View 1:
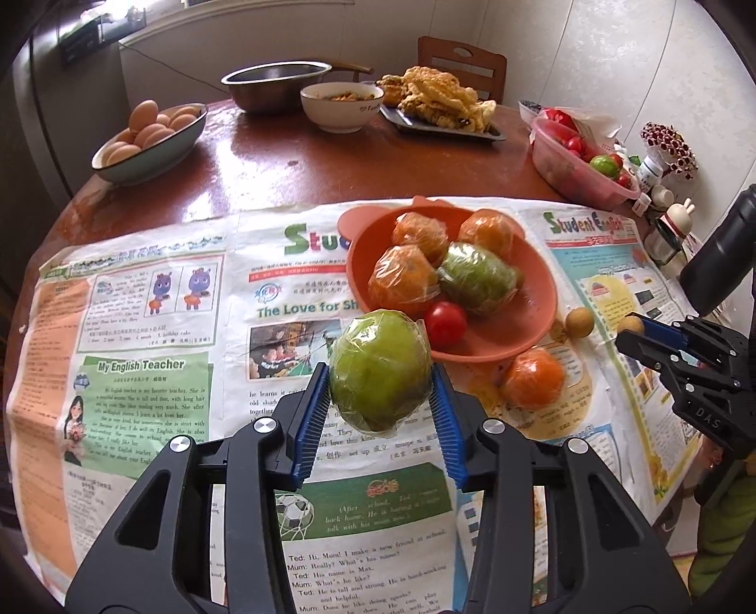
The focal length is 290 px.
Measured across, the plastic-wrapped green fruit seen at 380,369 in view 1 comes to 39 millimetres.
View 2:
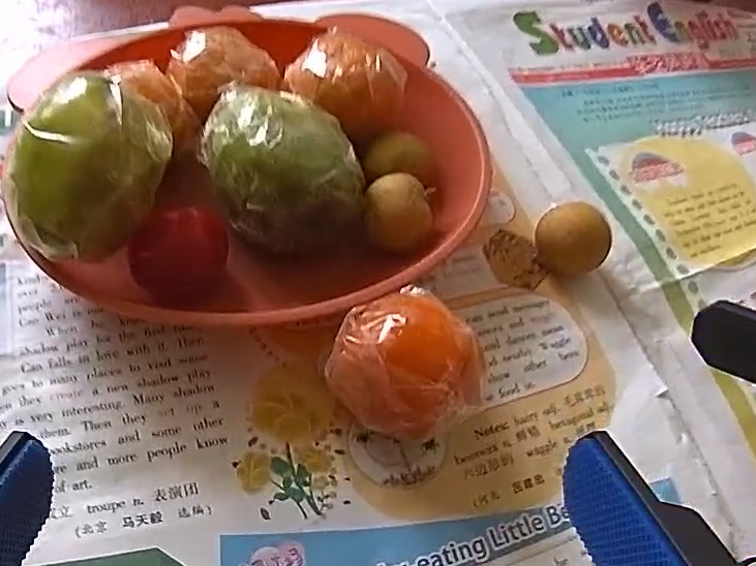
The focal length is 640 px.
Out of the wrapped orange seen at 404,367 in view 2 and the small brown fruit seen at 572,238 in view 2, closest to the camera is the wrapped orange.
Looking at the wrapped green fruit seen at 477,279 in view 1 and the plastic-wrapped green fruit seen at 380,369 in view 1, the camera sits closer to the plastic-wrapped green fruit.
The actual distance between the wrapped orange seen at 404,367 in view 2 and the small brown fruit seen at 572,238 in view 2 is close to 89 millimetres.
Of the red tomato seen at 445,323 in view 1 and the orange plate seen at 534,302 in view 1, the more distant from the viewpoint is the orange plate.
